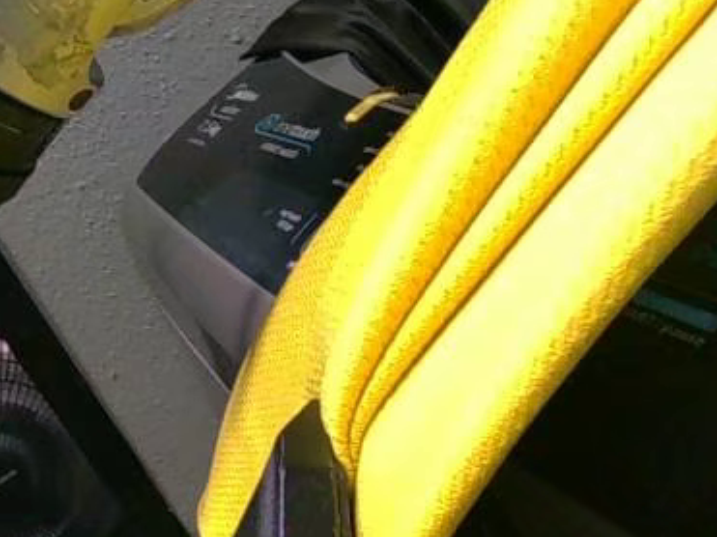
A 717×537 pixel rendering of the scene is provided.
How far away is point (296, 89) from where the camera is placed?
34.1 cm

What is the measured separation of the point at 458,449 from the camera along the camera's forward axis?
0.068 meters

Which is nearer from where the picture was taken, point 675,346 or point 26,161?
point 675,346

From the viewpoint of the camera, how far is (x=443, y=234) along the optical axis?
7.7cm

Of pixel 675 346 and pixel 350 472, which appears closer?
pixel 350 472

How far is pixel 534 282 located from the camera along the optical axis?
0.069 meters

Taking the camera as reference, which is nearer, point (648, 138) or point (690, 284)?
point (648, 138)

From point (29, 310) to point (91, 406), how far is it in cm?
9.1

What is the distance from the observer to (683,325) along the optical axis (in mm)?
139

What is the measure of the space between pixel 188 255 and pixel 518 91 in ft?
0.864

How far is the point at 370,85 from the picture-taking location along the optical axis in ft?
1.056

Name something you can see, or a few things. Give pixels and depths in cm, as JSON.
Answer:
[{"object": "hanging cloth", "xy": [426, 445], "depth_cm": 7.1}]

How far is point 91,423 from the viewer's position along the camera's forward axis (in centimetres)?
56.7

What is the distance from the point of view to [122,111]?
0.520 metres

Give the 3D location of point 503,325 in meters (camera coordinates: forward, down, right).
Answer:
(0.069, 0.005, 0.012)

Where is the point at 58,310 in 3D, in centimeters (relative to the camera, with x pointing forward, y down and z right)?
(52.8, 2.9, -21.1)

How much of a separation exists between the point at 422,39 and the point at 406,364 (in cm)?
32.3
